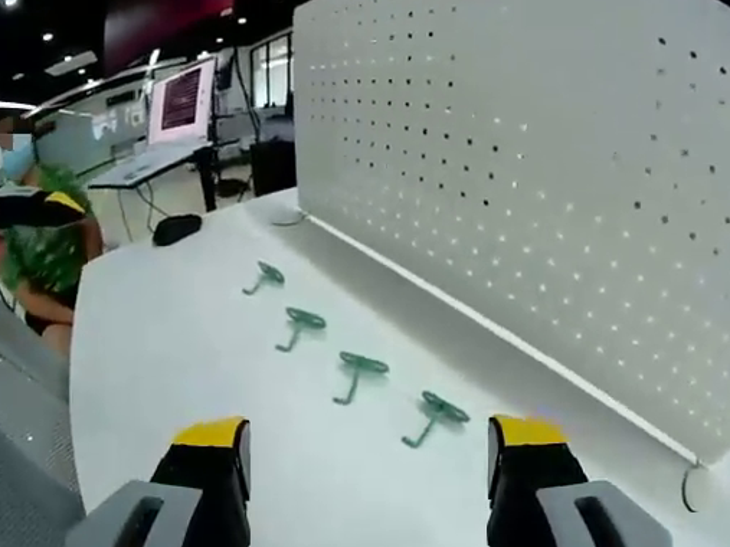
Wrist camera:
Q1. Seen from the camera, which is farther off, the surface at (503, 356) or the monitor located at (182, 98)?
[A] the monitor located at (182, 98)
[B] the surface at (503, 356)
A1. [A] the monitor located at (182, 98)

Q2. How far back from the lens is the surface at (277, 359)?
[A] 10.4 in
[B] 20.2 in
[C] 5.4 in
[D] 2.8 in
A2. [A] 10.4 in

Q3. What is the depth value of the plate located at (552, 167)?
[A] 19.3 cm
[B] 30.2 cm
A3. [A] 19.3 cm

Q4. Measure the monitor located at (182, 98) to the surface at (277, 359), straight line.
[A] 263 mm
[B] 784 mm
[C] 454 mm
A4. [B] 784 mm

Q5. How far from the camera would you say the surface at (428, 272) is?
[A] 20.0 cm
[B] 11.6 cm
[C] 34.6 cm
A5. [C] 34.6 cm

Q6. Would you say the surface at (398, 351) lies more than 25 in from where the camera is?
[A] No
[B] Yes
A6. [A] No

